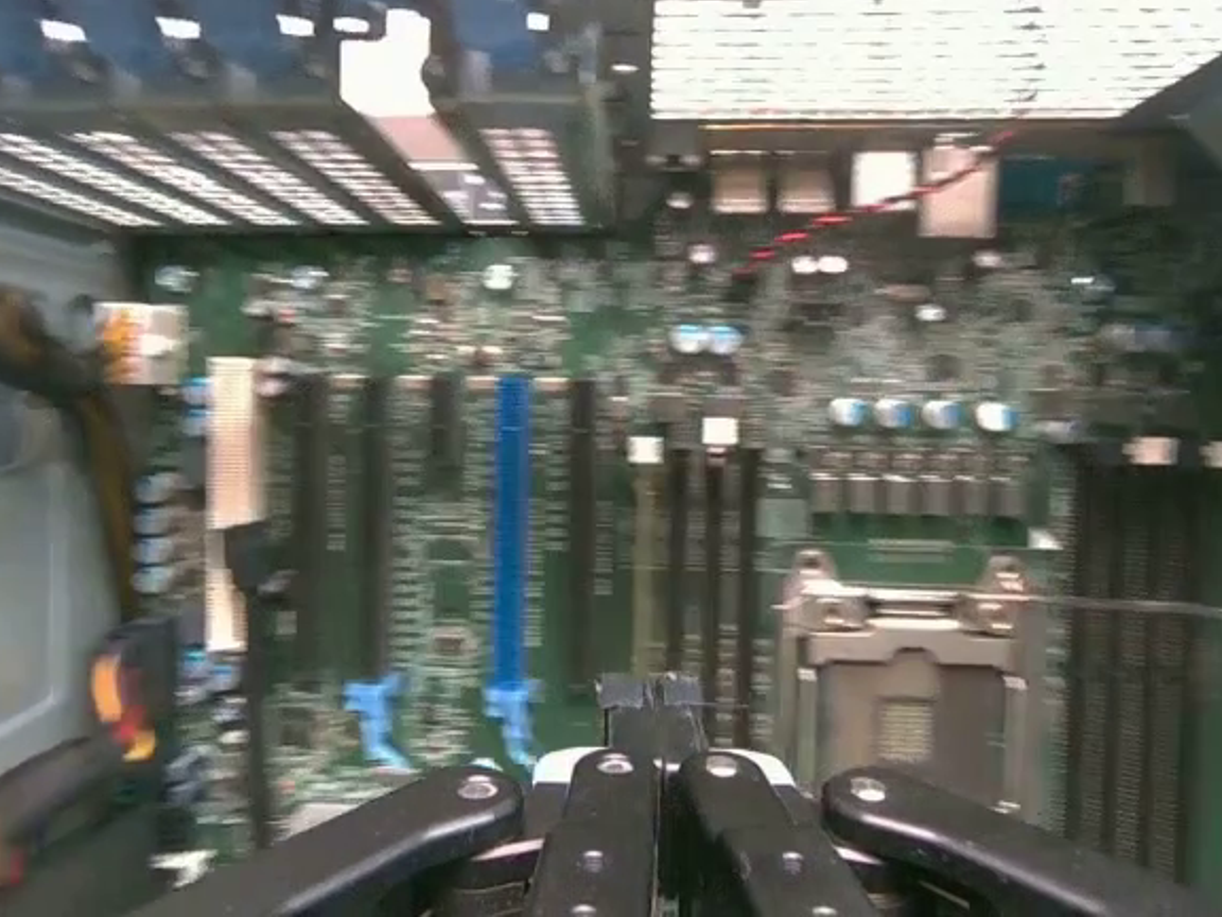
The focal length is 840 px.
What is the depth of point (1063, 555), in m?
0.240
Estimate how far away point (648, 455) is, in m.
0.228
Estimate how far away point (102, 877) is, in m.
0.213
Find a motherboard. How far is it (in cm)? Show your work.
Pixel: (792, 472)
Opposite edges: (140, 503), (1207, 517)
Apparent size = √((1207 - 140)² + (517 - 503)²) = 1067 px
Actual size ≈ 31.2 cm
Depth = focal length × actual size / apparent size = 840 × 31.2 / 1067 = 24.6 cm
